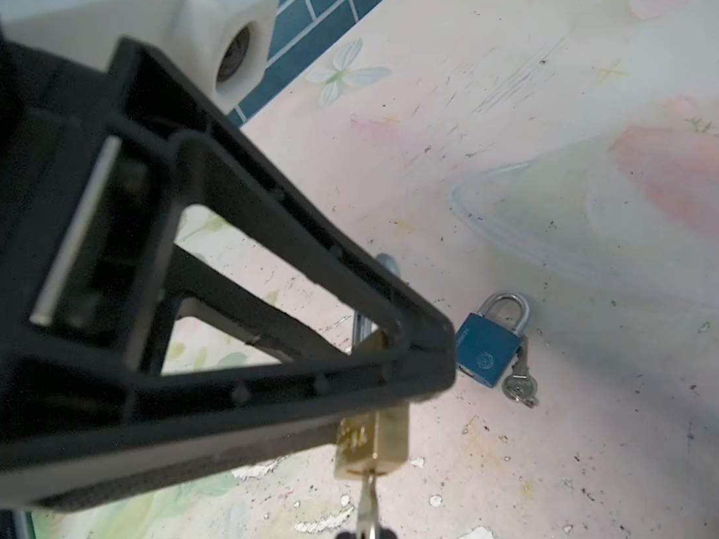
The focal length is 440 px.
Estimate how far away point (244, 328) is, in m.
0.124
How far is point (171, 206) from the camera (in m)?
0.074
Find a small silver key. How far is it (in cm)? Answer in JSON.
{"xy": [517, 385], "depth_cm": 27.7}
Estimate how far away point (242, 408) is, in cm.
6.6
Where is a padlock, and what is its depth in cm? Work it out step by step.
Pixel: (487, 341)
Edges: (465, 320), (518, 347)
Size in the image = sqrt((518 - 465)^2 + (347 - 320)^2) = 59 px
Physical size: about 3.7 cm
Distance = focal length * physical size / size in the image = 440 * 3.7 / 59 = 27.6 cm
